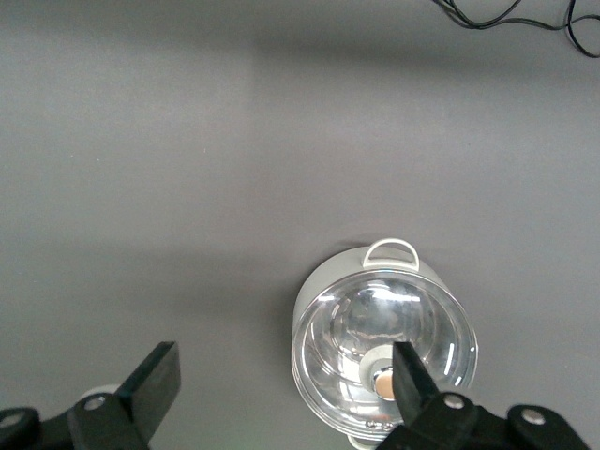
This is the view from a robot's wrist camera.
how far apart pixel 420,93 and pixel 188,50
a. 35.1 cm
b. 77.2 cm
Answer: a
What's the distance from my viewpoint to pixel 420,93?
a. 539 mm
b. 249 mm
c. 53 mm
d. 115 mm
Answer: a
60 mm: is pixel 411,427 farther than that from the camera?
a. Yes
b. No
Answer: a
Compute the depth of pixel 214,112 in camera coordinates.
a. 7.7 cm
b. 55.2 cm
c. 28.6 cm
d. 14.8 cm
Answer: b
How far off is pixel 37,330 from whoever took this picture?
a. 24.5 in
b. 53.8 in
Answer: a
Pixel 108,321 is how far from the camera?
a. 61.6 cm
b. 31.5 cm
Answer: a
